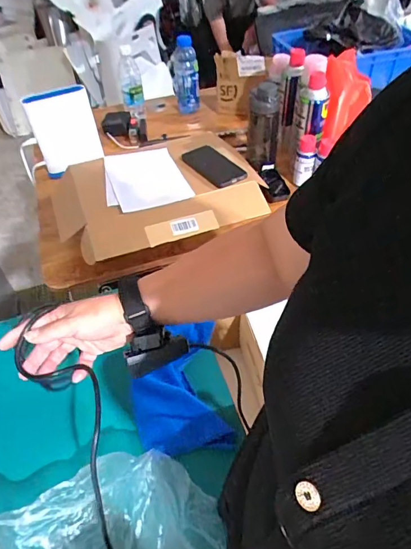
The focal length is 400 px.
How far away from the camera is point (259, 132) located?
104.6 cm

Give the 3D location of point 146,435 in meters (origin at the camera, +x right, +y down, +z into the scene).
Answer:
(-0.079, 0.216, 0.539)

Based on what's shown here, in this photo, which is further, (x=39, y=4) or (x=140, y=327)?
(x=39, y=4)

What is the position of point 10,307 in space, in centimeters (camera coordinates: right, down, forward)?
(-63.0, 10.7, 129.8)

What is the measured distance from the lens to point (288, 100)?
0.991m

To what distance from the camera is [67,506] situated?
0.462 m

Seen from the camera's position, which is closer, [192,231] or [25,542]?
[25,542]

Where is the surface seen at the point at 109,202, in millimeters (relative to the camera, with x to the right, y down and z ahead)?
(-192, -144, 807)

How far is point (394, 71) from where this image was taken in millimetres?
1194

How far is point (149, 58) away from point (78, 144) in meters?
1.140

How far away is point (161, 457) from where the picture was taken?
1.622 ft

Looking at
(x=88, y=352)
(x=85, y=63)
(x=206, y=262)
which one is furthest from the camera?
(x=85, y=63)

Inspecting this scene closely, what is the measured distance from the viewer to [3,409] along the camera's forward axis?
0.590 metres

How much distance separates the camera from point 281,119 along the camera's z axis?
1.025 meters

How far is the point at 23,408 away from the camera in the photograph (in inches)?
23.30

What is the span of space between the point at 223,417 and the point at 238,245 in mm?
274

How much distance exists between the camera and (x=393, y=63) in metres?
1.189

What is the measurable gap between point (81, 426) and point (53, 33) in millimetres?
1835

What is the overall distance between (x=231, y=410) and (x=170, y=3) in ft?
6.838

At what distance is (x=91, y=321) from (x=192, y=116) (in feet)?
3.141

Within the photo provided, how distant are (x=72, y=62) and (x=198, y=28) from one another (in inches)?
38.33

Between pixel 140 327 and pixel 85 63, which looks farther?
pixel 85 63

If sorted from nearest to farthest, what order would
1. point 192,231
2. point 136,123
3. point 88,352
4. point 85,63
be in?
1. point 88,352
2. point 192,231
3. point 136,123
4. point 85,63
